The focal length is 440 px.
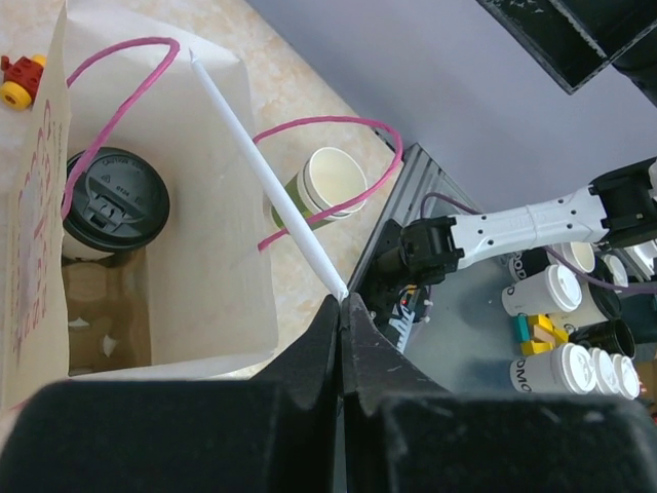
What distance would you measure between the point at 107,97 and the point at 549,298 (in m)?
0.76

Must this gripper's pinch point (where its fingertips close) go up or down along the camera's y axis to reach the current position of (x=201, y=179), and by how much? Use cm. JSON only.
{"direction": "up", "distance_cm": 7.4}

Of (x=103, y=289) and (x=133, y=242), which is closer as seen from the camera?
(x=133, y=242)

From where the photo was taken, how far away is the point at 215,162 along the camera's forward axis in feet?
1.13

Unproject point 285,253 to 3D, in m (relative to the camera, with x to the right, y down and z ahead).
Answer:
(-0.059, 0.009, 0.620)

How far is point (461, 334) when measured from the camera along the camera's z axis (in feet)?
2.55

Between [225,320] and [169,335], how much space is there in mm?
123

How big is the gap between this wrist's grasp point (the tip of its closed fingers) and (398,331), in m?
0.56

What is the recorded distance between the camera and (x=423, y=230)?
1.958 feet

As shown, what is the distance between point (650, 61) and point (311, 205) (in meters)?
0.35

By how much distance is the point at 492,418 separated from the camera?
0.03 m

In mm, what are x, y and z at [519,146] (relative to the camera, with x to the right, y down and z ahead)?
(355, -185, 808)

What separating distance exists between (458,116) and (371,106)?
170 millimetres

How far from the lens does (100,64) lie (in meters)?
0.30

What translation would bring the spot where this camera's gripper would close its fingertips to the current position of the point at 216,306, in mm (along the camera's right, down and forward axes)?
(-88, 25, 183)

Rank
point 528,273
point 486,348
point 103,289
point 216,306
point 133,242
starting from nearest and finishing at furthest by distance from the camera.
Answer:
point 216,306, point 133,242, point 103,289, point 486,348, point 528,273

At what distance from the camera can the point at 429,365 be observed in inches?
27.83

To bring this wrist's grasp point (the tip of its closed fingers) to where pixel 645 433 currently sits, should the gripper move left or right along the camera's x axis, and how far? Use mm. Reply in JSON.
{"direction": "right", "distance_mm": 18}

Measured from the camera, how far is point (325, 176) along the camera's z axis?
1.765 ft

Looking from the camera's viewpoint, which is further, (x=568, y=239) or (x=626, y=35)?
(x=568, y=239)

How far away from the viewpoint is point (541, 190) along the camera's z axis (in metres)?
0.86

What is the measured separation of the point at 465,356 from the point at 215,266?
1.852ft

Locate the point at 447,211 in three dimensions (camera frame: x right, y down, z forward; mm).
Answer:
(238, -71, 884)

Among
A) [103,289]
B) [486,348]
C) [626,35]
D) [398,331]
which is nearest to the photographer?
[626,35]

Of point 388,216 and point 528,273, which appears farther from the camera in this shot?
point 528,273

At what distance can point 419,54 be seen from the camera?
0.76 m

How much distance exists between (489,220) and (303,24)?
0.50m
